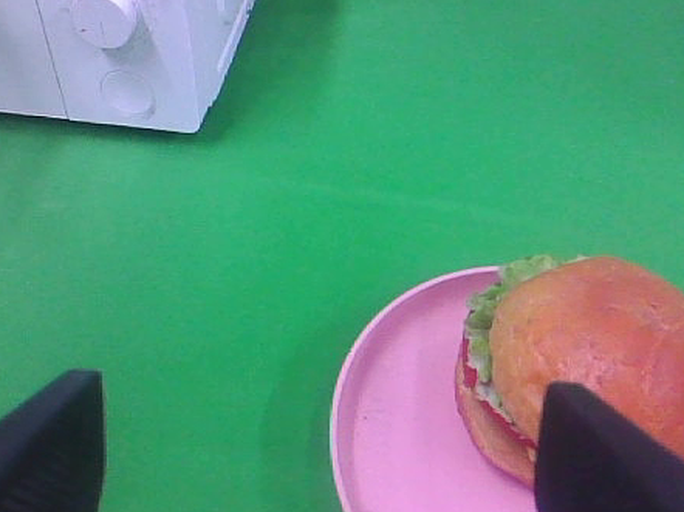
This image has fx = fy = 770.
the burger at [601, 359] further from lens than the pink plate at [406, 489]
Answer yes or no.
no
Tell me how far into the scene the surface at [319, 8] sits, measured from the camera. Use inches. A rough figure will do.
26 in
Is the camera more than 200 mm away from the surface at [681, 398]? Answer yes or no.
yes
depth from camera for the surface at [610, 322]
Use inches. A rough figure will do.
12 in
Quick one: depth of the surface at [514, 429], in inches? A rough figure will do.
13 in
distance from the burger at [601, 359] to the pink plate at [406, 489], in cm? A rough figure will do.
11 cm
